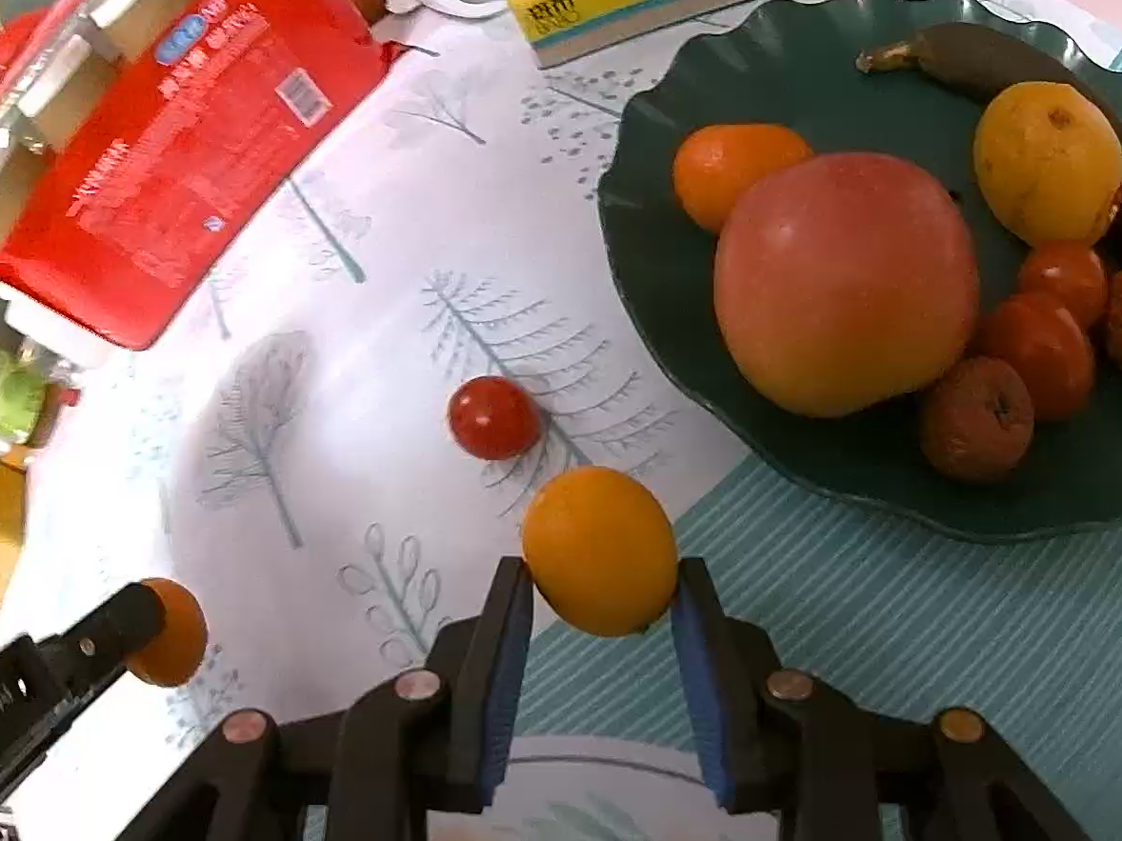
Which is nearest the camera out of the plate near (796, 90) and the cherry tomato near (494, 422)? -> The cherry tomato is closest.
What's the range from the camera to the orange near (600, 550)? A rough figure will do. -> Looks like 11 cm.
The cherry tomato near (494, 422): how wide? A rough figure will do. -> That'd be about 3 cm.
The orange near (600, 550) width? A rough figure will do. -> 3 cm or so.
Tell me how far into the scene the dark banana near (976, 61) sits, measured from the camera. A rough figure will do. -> 16 cm, roughly.
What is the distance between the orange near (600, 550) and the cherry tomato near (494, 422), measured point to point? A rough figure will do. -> Best guess: 8 cm.
